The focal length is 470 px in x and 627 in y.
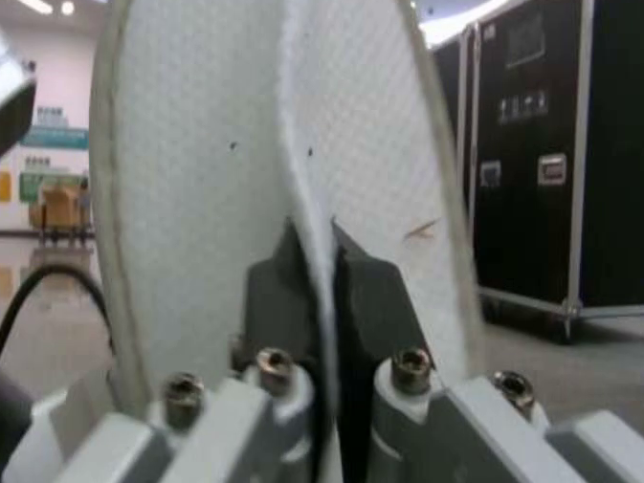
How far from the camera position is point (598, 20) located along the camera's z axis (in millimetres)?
2183

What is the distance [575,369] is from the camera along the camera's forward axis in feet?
6.282

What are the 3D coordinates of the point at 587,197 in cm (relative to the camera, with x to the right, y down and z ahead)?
(121.2, -15.1, 223.6)

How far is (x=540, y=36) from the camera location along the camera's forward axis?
2.361m

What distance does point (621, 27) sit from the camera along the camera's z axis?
223.3 centimetres

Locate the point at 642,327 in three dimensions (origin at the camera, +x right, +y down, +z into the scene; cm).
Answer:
(169.3, 34.6, 259.2)

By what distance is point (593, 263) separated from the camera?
2.281 meters

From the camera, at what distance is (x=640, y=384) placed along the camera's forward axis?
175.3 cm

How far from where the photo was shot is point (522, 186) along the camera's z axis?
246.3 centimetres

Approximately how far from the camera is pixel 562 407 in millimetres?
1523

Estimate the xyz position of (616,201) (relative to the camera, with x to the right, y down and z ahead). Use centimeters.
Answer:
(138.1, -14.1, 230.1)

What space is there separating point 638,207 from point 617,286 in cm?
30.3

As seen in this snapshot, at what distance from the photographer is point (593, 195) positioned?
7.377 feet
